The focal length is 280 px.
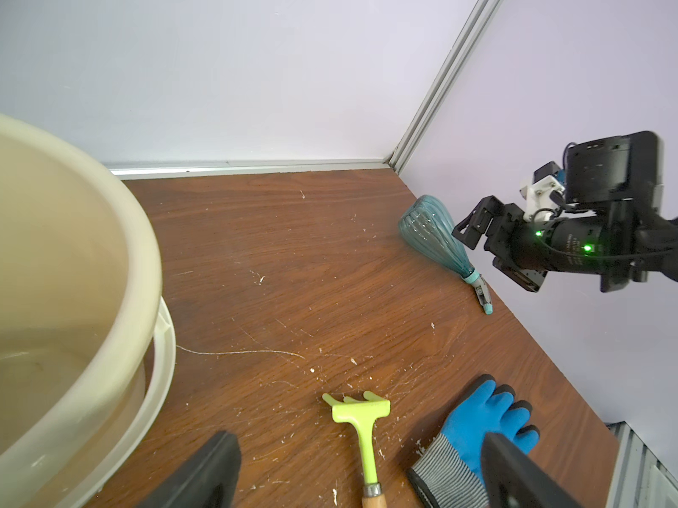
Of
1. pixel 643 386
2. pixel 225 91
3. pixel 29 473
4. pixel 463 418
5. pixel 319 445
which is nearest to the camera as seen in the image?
pixel 29 473

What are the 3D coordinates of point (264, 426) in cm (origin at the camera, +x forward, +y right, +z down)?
(28.3, -7.5, 16.4)

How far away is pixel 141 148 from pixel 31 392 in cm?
30.5

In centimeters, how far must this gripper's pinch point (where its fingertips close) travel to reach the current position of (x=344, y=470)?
24.7

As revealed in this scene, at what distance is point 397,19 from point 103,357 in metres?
0.578

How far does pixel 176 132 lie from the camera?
0.434 metres

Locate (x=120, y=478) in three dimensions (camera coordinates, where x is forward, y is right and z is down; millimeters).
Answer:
(226, -173, 167)

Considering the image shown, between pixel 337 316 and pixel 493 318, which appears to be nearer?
pixel 337 316

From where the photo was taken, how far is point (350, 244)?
0.491 meters

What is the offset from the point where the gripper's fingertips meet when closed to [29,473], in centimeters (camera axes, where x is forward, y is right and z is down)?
(0.2, -10.5, 0.9)

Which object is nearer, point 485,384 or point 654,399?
point 485,384

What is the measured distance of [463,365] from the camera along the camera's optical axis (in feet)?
1.398

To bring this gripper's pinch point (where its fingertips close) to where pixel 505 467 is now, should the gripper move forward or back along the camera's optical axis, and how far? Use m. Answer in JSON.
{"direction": "back", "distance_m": 0.022}

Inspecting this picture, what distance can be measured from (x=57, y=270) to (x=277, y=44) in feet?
1.202

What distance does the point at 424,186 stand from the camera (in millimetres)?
715

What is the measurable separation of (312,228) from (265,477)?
1.057 ft

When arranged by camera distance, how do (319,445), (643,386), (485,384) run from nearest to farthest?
(319,445)
(485,384)
(643,386)

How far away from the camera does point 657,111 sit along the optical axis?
16.06 inches

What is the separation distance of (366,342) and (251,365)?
0.153 m

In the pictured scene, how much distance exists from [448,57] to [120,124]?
0.591 metres

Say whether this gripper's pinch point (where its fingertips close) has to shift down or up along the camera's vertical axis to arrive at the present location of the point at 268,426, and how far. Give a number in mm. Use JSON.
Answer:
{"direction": "down", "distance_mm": 107}

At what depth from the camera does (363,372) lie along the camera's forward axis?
0.357m

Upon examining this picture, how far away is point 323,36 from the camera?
17.64 inches

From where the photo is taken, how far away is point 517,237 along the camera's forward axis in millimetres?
347

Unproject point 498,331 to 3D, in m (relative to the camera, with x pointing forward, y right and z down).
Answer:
(0.508, 0.300, 0.136)

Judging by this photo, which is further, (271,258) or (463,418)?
(271,258)

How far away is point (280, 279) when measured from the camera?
1.297 feet
